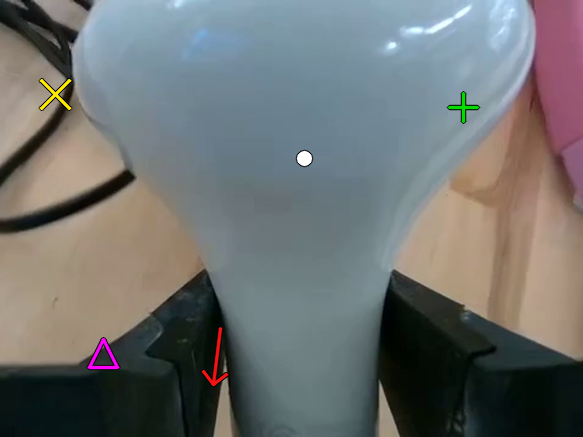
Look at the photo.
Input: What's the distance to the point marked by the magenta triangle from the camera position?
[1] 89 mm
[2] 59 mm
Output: [2] 59 mm
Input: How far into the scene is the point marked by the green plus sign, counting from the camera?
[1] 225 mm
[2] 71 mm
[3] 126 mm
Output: [2] 71 mm
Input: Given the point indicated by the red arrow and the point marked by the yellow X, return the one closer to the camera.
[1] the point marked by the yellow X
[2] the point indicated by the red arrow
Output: [2] the point indicated by the red arrow
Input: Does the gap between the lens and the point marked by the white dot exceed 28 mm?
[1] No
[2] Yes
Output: [2] Yes
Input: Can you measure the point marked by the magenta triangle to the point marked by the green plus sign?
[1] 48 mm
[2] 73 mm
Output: [2] 73 mm
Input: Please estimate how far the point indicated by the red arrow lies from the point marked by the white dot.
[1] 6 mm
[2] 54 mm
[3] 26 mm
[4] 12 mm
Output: [2] 54 mm
